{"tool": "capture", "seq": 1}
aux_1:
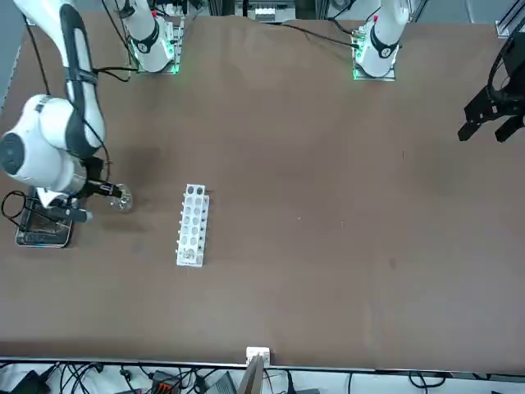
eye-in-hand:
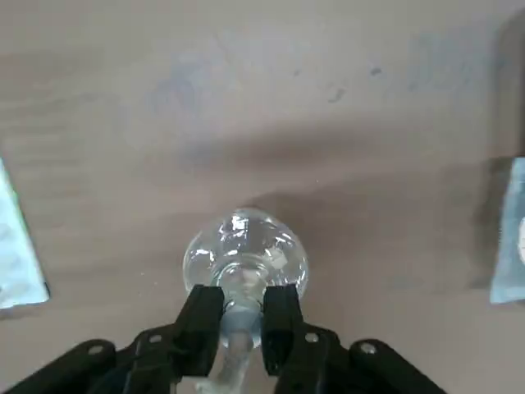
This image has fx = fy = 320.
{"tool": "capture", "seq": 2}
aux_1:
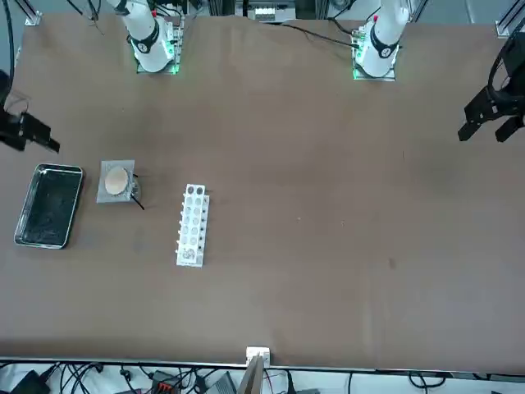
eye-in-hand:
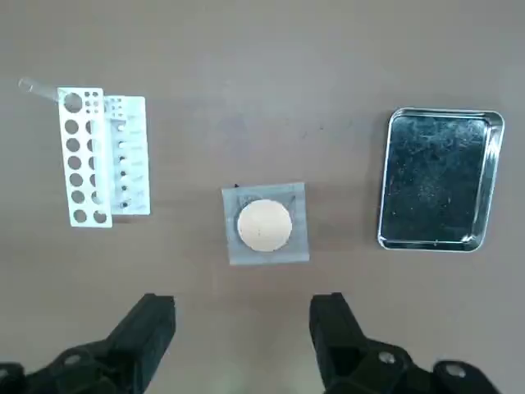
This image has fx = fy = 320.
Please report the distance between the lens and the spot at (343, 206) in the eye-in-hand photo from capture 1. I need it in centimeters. The depth is 28 cm.
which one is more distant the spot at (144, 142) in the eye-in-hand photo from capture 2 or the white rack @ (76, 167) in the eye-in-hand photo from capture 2 The farther one is the spot at (144, 142) in the eye-in-hand photo from capture 2.
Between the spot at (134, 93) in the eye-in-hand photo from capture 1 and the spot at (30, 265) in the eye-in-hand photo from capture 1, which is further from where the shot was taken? The spot at (30, 265) in the eye-in-hand photo from capture 1 is the farther one.
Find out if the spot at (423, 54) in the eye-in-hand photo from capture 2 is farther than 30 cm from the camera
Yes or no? yes
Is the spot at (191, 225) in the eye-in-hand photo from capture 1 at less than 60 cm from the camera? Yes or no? yes
